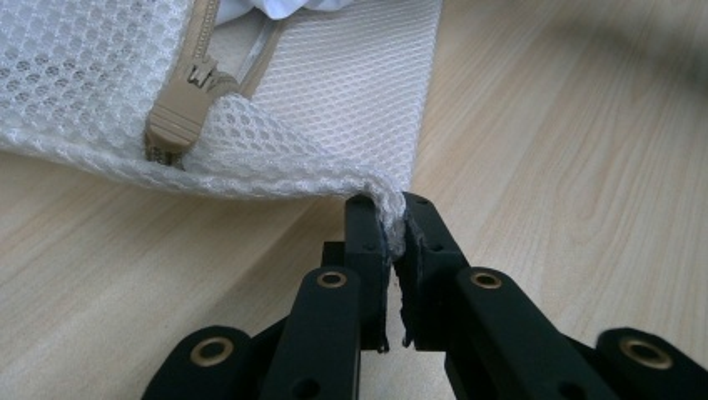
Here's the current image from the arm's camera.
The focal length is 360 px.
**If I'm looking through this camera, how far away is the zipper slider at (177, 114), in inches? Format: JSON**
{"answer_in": 3.4}

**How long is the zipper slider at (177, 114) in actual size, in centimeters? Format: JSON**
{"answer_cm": 3.0}

